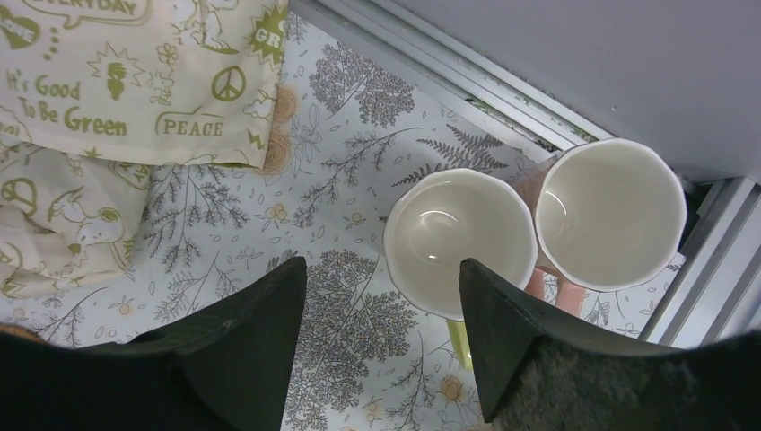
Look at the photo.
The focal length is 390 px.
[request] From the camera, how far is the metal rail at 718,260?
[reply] Close to 12.5 in.
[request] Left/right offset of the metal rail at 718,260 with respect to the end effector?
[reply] Roughly 10.9 in right for the metal rail at 718,260.
